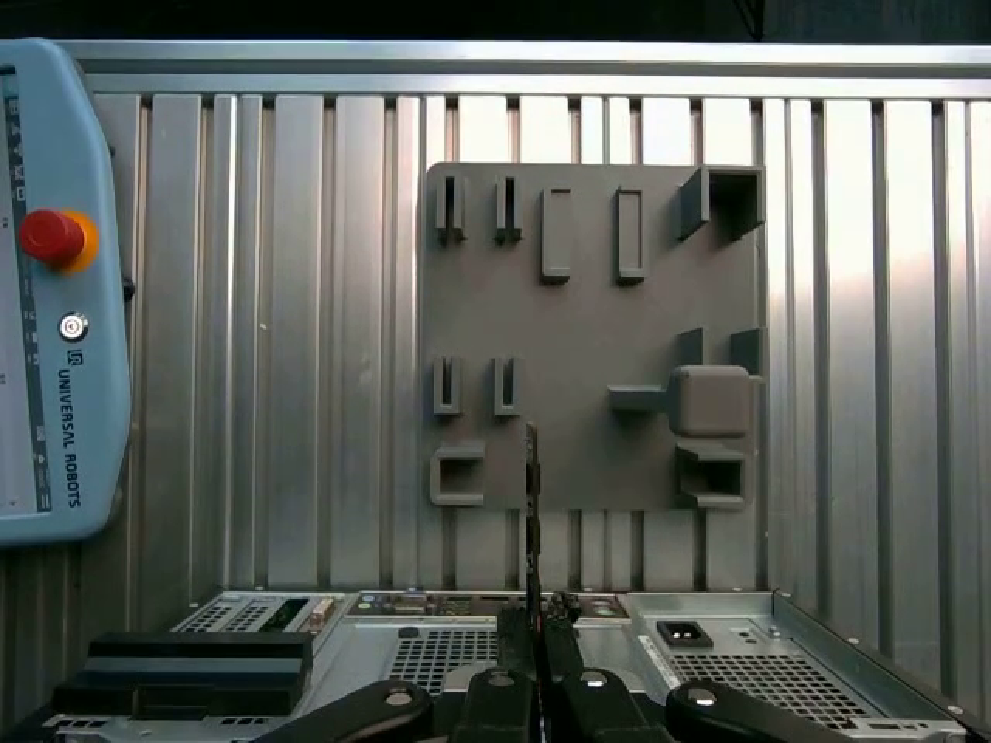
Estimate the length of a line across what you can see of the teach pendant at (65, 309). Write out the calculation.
Physical span ≈ 28.4 cm
Opposite edges: (65, 51), (65, 540)
Apparent span = 540 - 51 = 489 px
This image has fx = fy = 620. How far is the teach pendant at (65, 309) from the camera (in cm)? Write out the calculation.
Depth = focal length * physical span / apparent span = 620 * 28.4 / 489 = 36.0 cm
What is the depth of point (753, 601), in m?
0.375
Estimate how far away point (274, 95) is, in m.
0.393
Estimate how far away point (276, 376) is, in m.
0.386
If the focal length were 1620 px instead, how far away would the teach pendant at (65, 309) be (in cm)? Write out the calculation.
Depth = focal length * physical span / apparent span = 1620 * 28.4 / 489 = 94.1 cm
